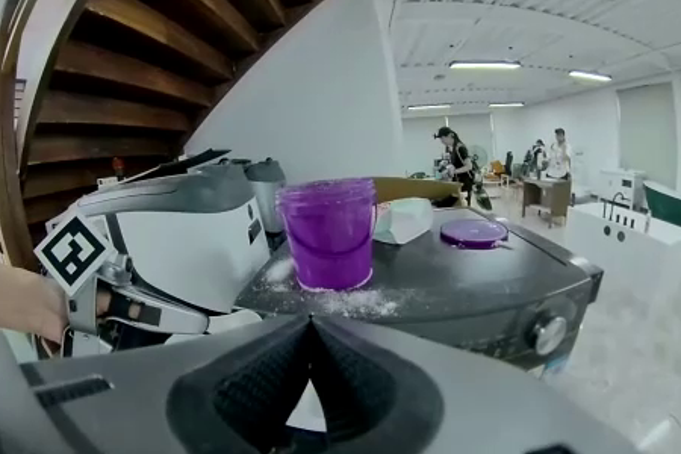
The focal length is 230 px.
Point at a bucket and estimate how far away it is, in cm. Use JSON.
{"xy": [329, 232], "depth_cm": 32.8}
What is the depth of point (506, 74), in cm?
331.4
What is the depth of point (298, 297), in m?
0.35
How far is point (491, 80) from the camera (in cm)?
365.2
